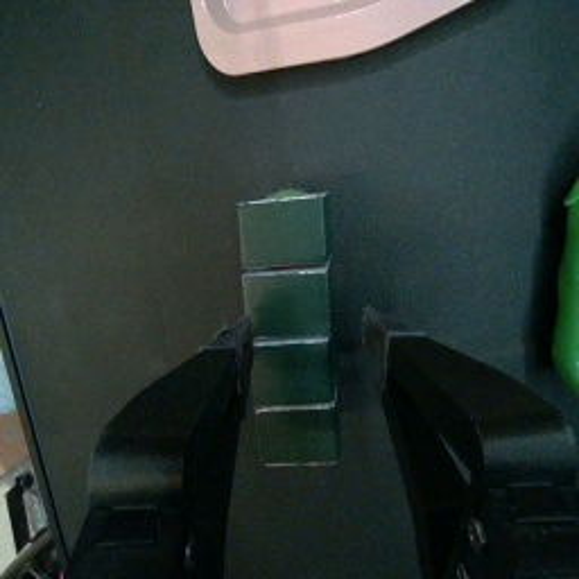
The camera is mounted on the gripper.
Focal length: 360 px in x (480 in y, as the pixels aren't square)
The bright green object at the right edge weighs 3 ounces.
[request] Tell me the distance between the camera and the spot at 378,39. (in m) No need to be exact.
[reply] 0.16
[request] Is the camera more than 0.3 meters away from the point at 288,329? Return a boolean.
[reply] false
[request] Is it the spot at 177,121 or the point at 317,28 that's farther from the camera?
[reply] spot at 177,121
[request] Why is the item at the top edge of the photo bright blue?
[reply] It isn't blue; the item at the top edge is pale pink.
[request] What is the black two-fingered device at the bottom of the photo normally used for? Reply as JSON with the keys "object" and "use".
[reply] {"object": "gripper", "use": "grasping and holding objects"}
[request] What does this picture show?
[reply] A black two-fingered gripper is positioned around a row of four dark, greenish square-faced blocks on a dark surface, with part of a pale pink item at the top and a bright green object at the right edge.
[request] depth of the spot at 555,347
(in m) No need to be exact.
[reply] 0.16
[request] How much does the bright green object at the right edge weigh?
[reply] The bright green object weighs 3 ounces.
